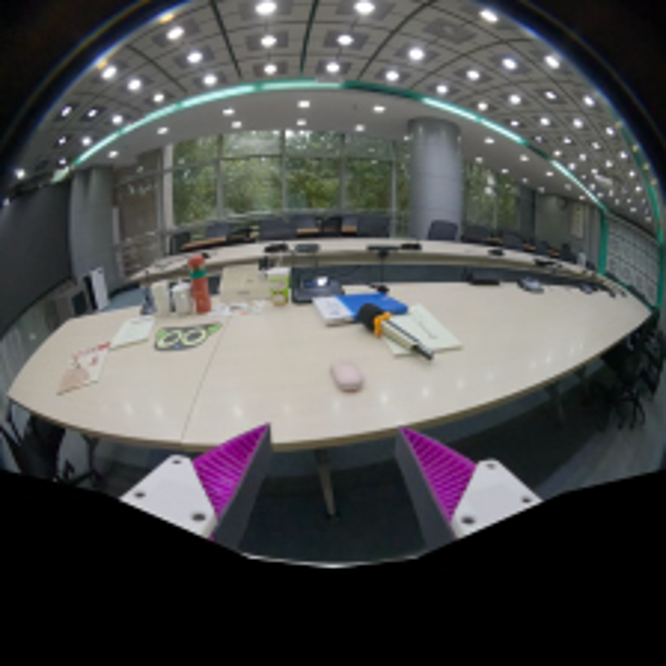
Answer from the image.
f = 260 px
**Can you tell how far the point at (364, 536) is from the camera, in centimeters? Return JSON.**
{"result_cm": 85.0}

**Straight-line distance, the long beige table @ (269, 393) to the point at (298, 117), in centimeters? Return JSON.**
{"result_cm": 504.1}

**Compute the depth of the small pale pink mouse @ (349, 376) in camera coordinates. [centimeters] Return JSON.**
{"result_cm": 52.7}

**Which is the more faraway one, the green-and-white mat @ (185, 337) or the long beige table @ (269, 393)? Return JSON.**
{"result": "green-and-white mat"}

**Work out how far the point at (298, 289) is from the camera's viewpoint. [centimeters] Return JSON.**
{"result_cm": 101.4}

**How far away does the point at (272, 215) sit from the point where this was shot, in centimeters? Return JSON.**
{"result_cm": 509.4}

